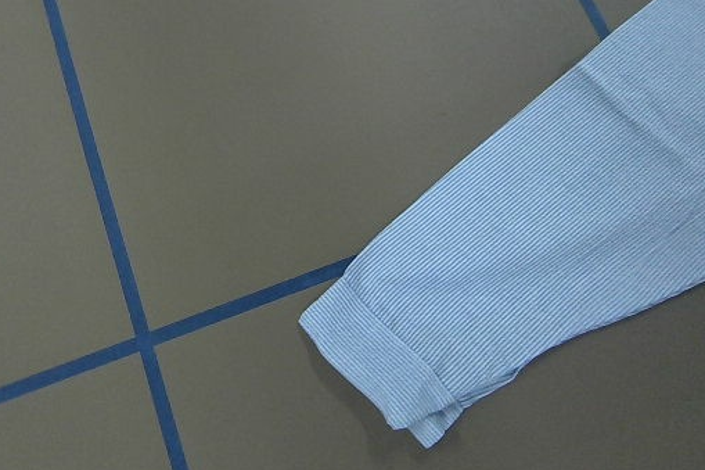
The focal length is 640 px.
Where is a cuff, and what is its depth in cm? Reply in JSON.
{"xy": [370, 355], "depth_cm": 42.4}
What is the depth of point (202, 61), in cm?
50.1
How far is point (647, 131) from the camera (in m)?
0.474
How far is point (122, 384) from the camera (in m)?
0.433
